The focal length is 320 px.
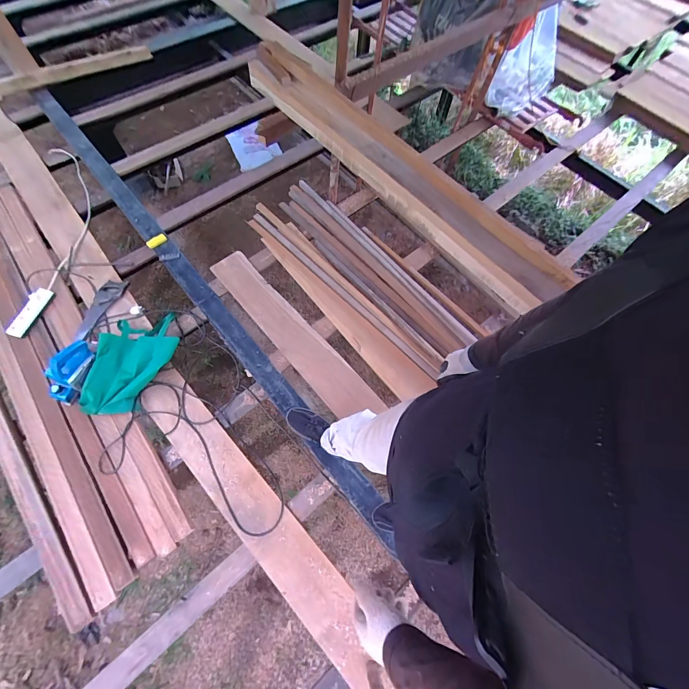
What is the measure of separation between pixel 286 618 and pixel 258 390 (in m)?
1.403

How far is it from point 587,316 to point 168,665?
2.580 meters

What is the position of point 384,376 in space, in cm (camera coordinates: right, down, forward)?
(17.9, 14.2, 145.9)

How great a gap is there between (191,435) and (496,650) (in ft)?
4.794

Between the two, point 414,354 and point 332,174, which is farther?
point 332,174

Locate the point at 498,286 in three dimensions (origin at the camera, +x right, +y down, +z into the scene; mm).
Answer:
(413, -155, 866)

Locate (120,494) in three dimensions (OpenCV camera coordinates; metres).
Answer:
(-0.912, 0.611, 1.316)

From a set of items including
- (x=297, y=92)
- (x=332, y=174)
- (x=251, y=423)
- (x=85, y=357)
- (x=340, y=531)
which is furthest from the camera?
(x=251, y=423)

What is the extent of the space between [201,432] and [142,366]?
0.420 meters

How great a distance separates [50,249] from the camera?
1818mm

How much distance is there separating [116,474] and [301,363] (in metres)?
0.888

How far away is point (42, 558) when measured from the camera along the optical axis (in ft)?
4.031

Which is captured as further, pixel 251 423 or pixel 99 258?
pixel 251 423

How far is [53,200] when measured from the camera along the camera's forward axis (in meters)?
1.973

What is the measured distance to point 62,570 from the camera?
121.0 cm

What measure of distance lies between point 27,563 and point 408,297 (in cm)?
190.5

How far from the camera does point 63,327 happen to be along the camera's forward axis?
5.203ft

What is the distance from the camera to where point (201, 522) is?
204.9cm

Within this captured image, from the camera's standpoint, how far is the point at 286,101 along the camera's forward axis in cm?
110.7

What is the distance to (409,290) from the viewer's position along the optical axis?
5.289 ft

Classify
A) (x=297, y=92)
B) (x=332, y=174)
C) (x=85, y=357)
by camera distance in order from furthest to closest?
(x=332, y=174), (x=85, y=357), (x=297, y=92)

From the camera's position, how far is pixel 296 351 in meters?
1.489
